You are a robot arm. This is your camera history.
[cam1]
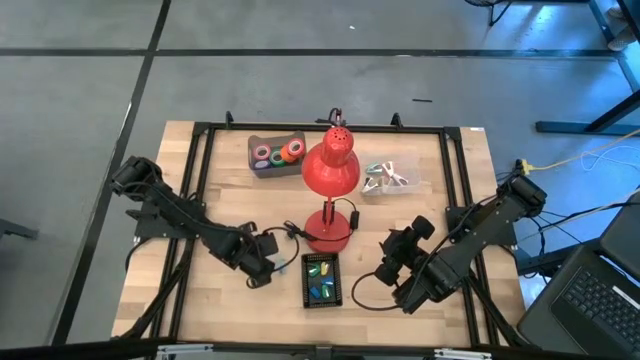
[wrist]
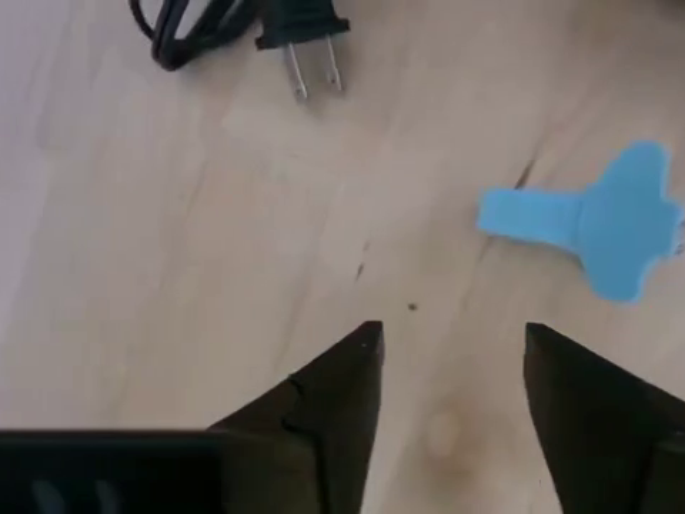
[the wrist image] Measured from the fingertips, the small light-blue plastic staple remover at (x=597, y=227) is 1.8 in away.
